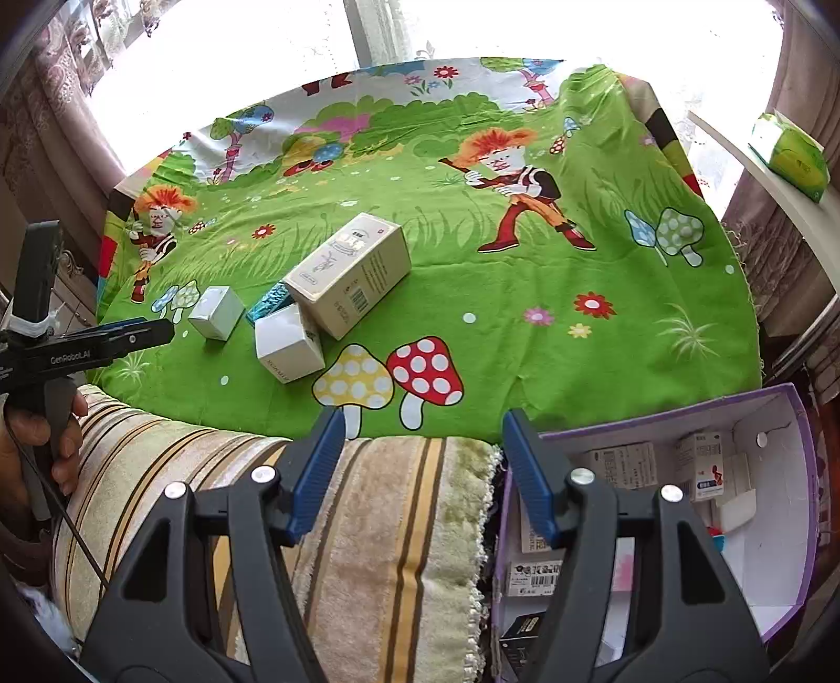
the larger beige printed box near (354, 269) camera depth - 0.238 m
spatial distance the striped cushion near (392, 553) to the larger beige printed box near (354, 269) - 0.192 m
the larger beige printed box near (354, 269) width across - 0.068 m
